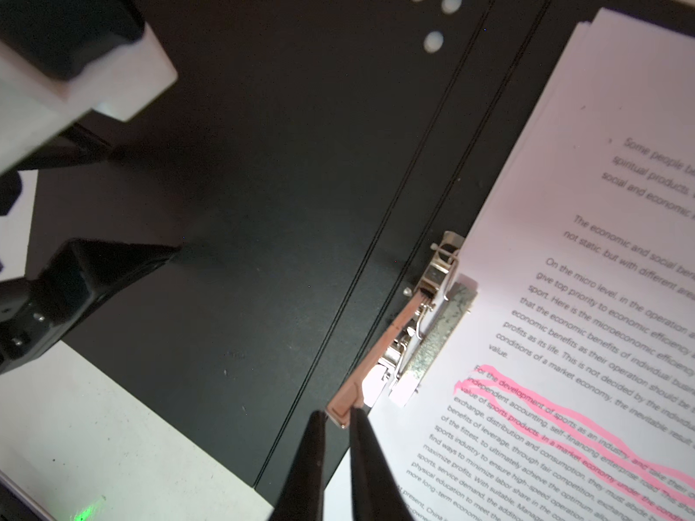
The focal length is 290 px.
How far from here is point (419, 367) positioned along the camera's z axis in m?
0.159

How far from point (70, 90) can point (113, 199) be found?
132 mm

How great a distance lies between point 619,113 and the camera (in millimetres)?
122

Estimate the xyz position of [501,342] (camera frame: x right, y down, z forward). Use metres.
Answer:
(0.075, 0.038, 0.147)

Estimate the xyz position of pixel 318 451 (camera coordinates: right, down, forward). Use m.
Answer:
(-0.008, 0.045, 0.074)

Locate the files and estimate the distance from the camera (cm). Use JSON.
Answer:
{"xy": [609, 315], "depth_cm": 13.5}

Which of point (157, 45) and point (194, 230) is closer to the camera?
point (157, 45)

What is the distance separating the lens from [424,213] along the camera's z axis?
145 mm

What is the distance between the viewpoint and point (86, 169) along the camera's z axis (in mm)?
191

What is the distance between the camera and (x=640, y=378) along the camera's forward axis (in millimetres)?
136

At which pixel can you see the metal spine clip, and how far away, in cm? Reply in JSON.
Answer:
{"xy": [428, 324], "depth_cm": 15.4}

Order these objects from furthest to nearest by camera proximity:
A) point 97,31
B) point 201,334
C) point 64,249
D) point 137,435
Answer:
point 137,435 → point 201,334 → point 64,249 → point 97,31

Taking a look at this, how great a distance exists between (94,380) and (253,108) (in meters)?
0.238

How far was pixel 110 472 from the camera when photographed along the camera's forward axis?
0.790ft

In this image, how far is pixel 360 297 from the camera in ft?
0.526

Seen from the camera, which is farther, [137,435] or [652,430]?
[137,435]

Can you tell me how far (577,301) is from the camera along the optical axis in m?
0.137

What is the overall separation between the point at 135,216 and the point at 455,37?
0.679 ft

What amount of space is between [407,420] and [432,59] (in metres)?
0.173
